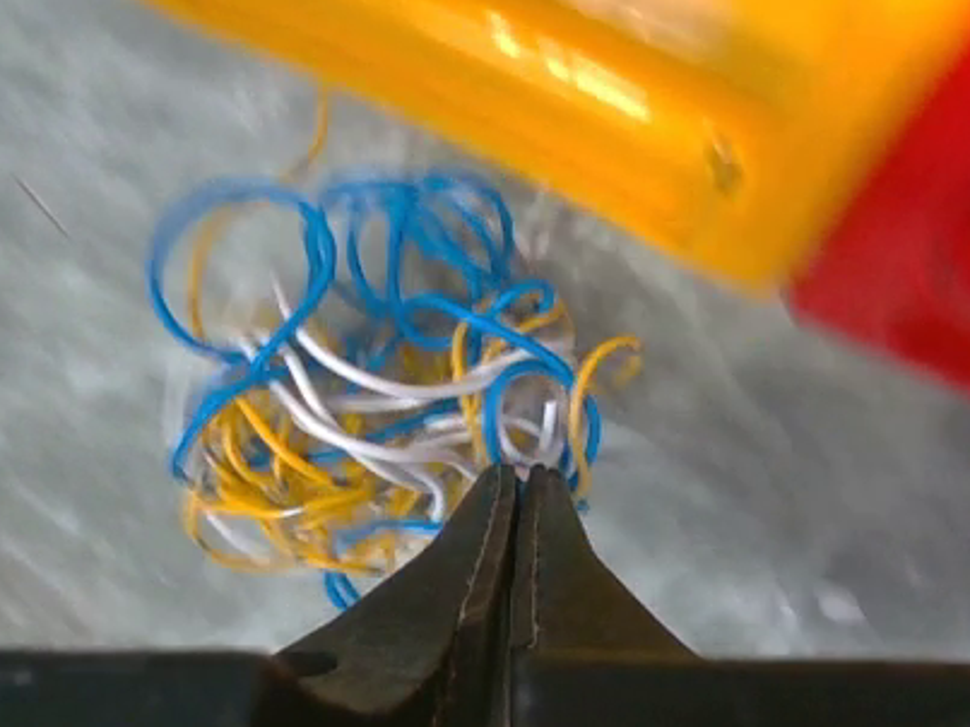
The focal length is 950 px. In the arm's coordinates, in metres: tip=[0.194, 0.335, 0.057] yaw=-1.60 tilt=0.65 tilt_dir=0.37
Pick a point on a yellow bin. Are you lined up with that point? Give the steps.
Yellow bin: at (687, 13)
Where the gripper would land if lowered vertically: (583, 418)
Error right in the picture: about 0.017 m
Error up in the picture: about 0.074 m
Picture right, in the arm's axes = (cos(yaw), sin(yaw)) = (cos(-1.60), sin(-1.60)) = (-0.029, -1.000)
Picture up, in the arm's axes = (-sin(yaw), cos(yaw)) = (1.000, -0.029)
Move = error right * picture right + error up * picture up = 0.017 * (-0.029, -1.000) + 0.074 * (1.000, -0.029) = (0.074, -0.019) m
Goal = tip + move = (0.194, 0.335) + (0.074, -0.019) = (0.268, 0.316) m
Length of the move = sqrt(0.074^2 + (-0.019)^2) = 0.076 m
Lined up (within 0.02 m)? 0.076 >= 0.02, so no
